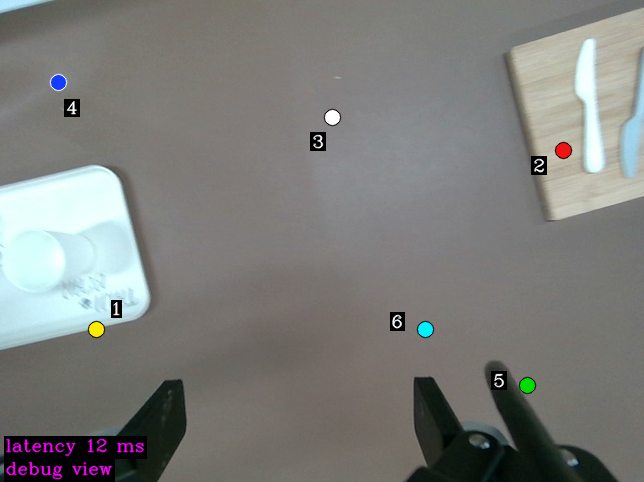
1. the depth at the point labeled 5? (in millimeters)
Close to 550 mm.
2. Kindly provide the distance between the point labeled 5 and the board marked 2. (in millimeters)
The distance is about 331 mm.
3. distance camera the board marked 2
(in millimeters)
516 mm from the camera.
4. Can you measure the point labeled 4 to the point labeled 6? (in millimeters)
roughly 614 mm
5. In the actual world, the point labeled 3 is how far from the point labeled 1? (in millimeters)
Roughly 452 mm in a straight line.
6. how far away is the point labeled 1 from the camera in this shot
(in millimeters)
Close to 556 mm.
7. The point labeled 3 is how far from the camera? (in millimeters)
Around 531 mm.
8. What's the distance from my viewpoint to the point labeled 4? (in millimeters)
I'd say 533 mm.
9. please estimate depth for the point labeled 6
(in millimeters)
547 mm or so.
